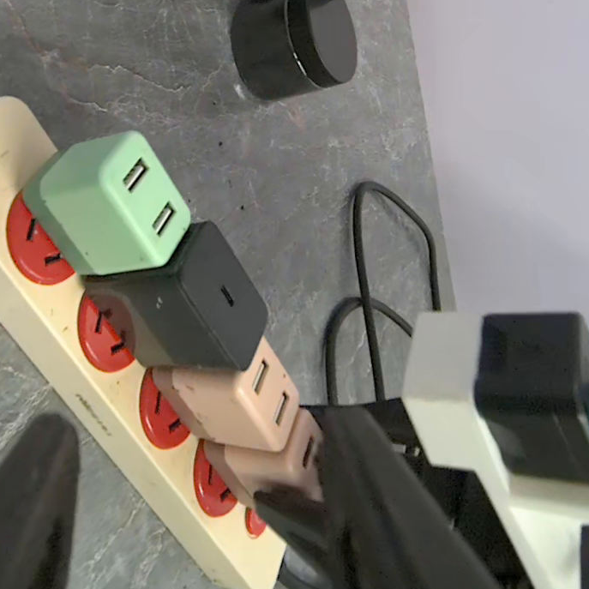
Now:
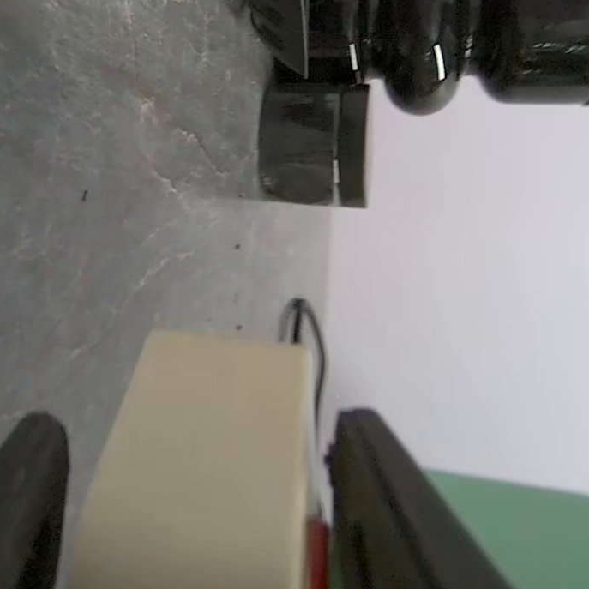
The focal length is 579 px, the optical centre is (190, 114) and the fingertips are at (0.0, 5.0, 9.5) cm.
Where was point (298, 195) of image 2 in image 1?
[281, 88]
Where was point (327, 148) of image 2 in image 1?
[285, 40]
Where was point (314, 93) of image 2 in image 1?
out of view
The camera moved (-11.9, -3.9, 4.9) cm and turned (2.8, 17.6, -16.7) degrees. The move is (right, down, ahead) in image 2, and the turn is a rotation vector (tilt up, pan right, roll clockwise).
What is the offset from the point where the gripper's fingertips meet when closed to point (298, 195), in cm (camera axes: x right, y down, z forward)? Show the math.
Same point in image 1: (281, 88)
Lens distortion: small
With the camera's turn undone = (281, 88) rotated by (-2.8, -17.6, 16.7) degrees = (104, 117)
Disparity in x = 104 - 298 = -194 px
Pixels from centre = 104 - 190 = -86 px
Depth = (focal length * move right - pixels from centre * move ahead) / disparity = (579 * (-11.9) - (-86) * 4.9) / (-194) = (-6890.1 - (-421.4)) / (-194) = -6468.7 / (-194) = 33.3 cm
Right of the camera ~ 6.3 cm
Down from the camera ~ 4.3 cm
From the fingertips = (right, down, depth) - fingertips = (6.3, 4.3, 33.3) - (0.0, 5.0, 9.5) = (6.3, -0.7, 23.8) cm
Between the fingers? no
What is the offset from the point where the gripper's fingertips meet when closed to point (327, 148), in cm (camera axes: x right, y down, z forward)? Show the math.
Same point in image 1: (285, 40)
Lens distortion: small
With the camera's turn undone = (285, 40) rotated by (-2.8, -17.6, 16.7) degrees = (121, 73)
Disparity in x = 121 - 327 = -206 px
Pixels from centre = 121 - 190 = -69 px
Depth = (focal length * move right - pixels from centre * move ahead) / disparity = (579 * (-11.9) - (-69) * 4.9) / (-206) = (-6890.1 - (-338.1)) / (-206) = -6552 / (-206) = 31.8 cm
Right of the camera ~ 7.5 cm
Down from the camera ~ 1.7 cm
From the fingertips = (right, down, depth) - fingertips = (7.5, 1.7, 31.8) - (0.0, 5.0, 9.5) = (7.5, -3.3, 22.3) cm
Between the fingers? no
